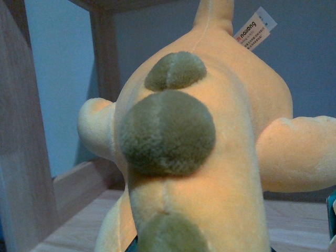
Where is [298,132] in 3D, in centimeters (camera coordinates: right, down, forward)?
(7.3, 0.2, 11.6)

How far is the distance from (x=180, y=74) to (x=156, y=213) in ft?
0.151

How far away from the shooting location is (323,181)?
0.367ft

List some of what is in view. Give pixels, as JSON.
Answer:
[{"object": "plush animal", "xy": [210, 158]}]

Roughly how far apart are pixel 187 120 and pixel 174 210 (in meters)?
0.026

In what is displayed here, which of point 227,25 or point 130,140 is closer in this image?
point 130,140

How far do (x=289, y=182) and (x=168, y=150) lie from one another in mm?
89

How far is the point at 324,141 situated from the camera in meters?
0.115

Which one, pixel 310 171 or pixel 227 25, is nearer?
pixel 310 171

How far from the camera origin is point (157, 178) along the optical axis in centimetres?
6.4

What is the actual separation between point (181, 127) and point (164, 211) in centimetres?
2.4

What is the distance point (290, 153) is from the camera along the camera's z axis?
11.2 cm

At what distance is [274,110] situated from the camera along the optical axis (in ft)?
0.398

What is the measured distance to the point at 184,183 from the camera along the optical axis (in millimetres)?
61

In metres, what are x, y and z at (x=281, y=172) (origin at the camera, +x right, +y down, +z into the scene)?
(0.062, 0.024, 0.113)

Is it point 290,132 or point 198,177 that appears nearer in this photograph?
point 198,177

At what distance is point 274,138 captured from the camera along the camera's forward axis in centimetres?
11.4

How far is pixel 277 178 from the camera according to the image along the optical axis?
0.375ft
